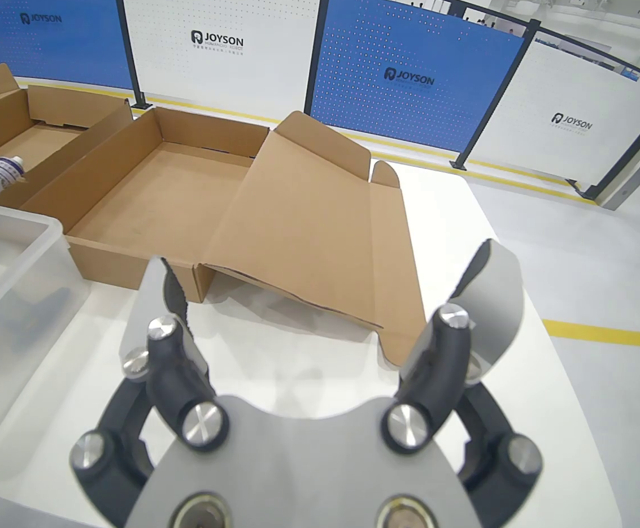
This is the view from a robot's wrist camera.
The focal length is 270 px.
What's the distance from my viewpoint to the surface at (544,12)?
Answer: Close to 237.2 cm.
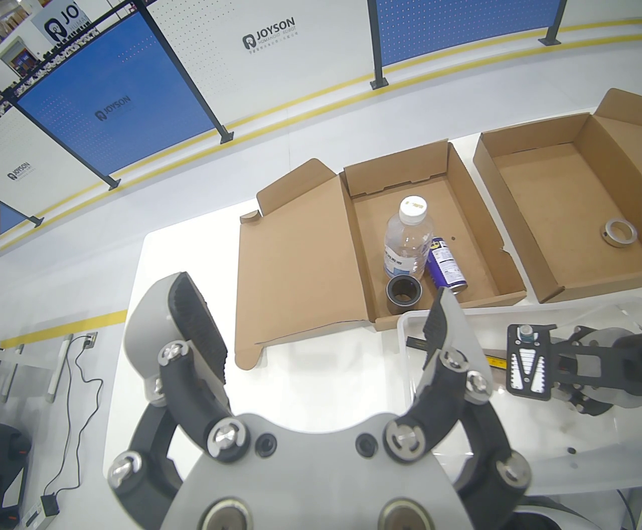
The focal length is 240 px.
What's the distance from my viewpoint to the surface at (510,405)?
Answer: Close to 31.6 cm.
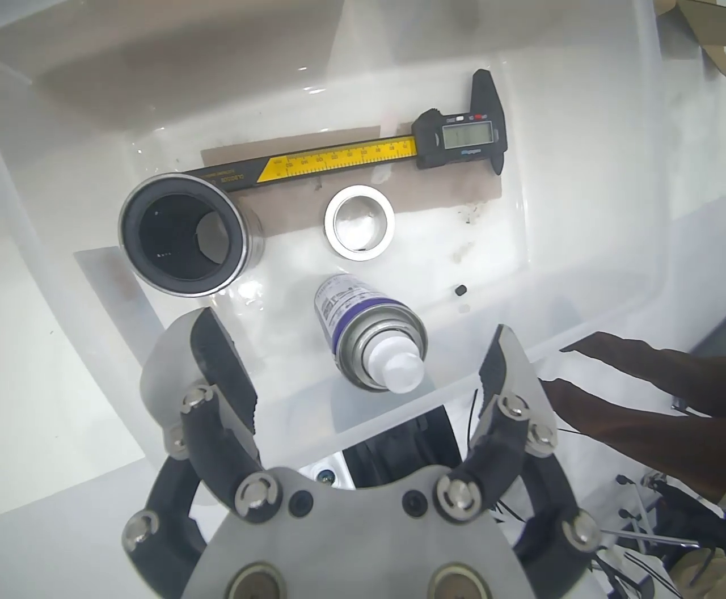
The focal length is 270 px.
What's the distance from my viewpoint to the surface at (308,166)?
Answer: Close to 17.2 cm.
